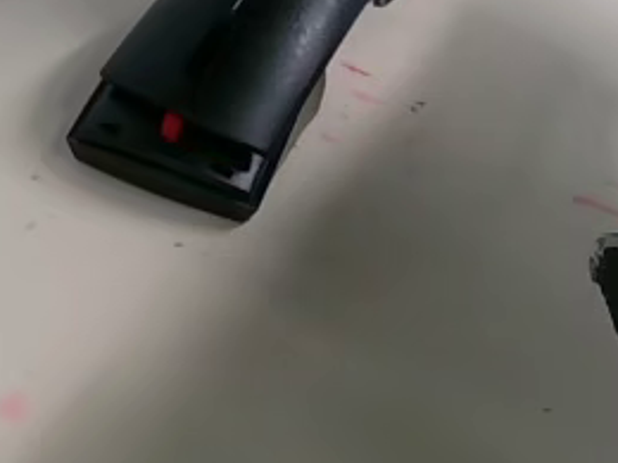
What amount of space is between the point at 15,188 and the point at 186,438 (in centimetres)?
9.1

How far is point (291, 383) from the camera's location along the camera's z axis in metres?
0.218

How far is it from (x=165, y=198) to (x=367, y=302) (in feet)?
0.206

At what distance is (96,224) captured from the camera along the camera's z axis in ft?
0.797

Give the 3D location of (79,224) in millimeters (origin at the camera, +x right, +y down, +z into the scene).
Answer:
(-60, -2, 241)

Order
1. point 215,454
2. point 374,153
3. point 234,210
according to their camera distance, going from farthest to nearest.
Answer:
point 374,153, point 234,210, point 215,454

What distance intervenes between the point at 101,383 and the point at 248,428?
3.3 centimetres

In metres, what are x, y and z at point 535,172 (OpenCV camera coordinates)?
(0.077, -0.021, 0.325)

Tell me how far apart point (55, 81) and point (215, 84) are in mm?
63

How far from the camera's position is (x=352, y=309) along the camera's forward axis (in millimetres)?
244

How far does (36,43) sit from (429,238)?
5.69 inches

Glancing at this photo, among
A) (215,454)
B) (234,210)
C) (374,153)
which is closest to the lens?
(215,454)

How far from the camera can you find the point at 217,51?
0.265 metres

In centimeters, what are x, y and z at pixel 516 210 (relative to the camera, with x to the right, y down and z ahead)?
(6.5, -0.7, 30.3)

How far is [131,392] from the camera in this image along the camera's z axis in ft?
0.662

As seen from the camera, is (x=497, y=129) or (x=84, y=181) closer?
(x=84, y=181)

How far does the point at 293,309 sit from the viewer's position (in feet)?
0.781

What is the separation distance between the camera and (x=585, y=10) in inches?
18.10

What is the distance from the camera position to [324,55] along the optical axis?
285 mm

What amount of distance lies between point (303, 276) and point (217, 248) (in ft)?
0.078

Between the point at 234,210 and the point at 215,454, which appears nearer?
the point at 215,454

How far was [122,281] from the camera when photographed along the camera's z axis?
0.750 ft

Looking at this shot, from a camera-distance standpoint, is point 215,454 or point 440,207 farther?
point 440,207
